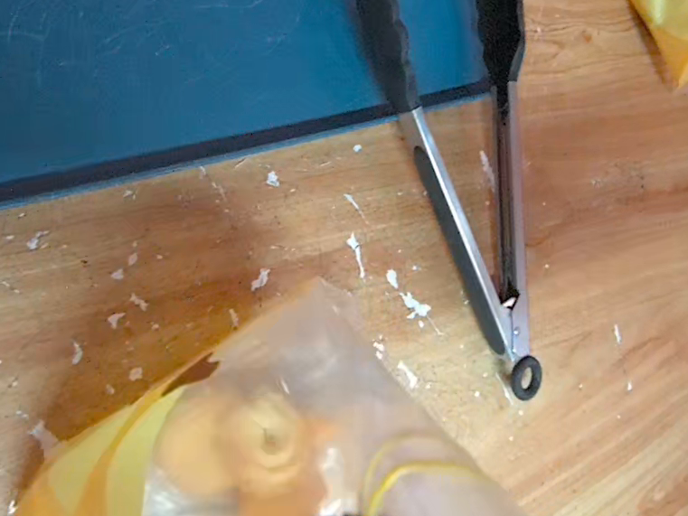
Please tell me the depth of the point at (164,326) as seen from the camera. Report lengths in centimetres. Round it. Number only.
26
Looking at this photo, what's the depth of the point at (493,392) (centimetres)? Round it. Number only.
35
How far is the point at (613,315) to the point at (617,270) (centimetres)? Round it. Number only.
3
